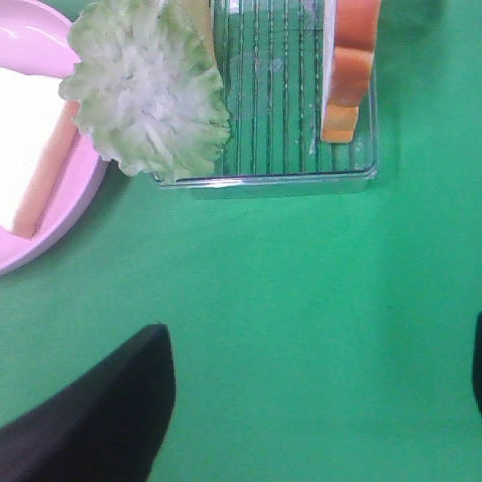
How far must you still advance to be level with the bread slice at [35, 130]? About 9.5 inches.
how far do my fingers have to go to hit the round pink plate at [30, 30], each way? Move 8.0 inches to the left, 2.8 inches up and 11.9 inches forward.
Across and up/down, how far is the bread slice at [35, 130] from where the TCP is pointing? Adjust 7.2 inches to the left and 0.4 inches up.
